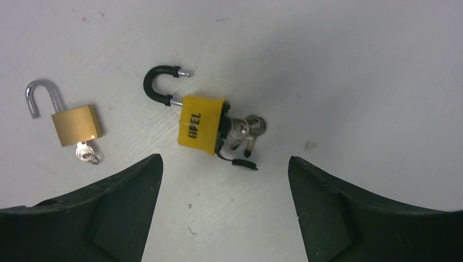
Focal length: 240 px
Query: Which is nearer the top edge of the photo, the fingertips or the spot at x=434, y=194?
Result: The fingertips.
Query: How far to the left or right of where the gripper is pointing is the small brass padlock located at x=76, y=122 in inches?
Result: left by 5.4
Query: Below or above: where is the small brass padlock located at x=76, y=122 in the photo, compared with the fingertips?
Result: Above.
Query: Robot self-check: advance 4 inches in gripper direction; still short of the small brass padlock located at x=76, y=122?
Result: Nope.
